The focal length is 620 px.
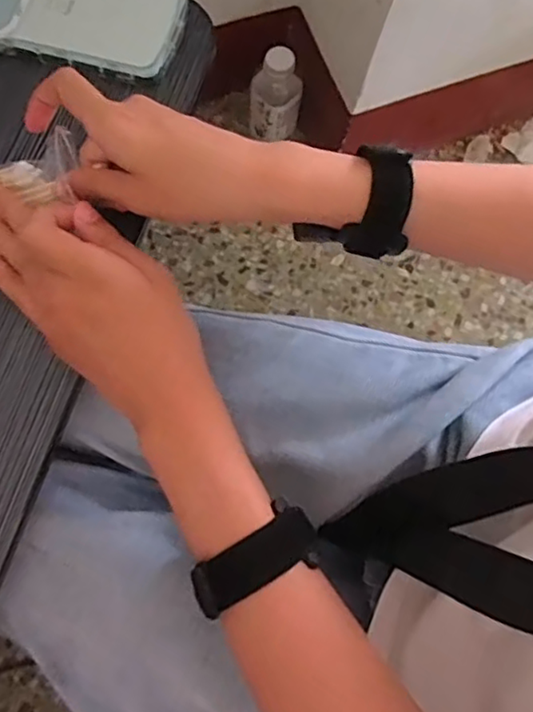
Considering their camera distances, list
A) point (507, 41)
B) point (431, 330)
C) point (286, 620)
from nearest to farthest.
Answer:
point (286, 620) < point (507, 41) < point (431, 330)

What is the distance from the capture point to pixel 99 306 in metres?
0.299

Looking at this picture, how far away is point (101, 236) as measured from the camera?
12.37 inches

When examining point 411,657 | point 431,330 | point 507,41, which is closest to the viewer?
point 411,657

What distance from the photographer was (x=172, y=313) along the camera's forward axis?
310 mm

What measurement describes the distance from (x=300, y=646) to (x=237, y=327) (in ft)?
0.623

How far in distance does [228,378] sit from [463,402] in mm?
145

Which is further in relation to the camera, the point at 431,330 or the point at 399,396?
the point at 431,330

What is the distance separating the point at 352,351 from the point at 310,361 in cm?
3.4

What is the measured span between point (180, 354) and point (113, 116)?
0.407 feet

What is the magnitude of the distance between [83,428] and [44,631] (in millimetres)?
111

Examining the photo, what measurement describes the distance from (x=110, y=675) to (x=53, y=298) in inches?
8.36

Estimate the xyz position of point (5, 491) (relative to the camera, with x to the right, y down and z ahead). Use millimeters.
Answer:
(-137, 70, 329)

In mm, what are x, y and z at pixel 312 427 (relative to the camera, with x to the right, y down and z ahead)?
(27, 41, 385)

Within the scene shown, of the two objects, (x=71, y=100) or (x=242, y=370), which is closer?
(x=71, y=100)

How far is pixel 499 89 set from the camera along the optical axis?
0.964 meters

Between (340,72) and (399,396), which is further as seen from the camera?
(340,72)

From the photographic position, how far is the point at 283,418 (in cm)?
38.2

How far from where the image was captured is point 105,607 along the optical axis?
0.358 m

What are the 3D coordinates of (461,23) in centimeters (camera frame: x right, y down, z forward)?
(21.3, -36.4, 65.3)

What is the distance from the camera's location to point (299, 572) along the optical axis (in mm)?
299

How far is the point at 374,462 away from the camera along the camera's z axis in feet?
1.266

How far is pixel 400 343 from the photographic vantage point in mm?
437
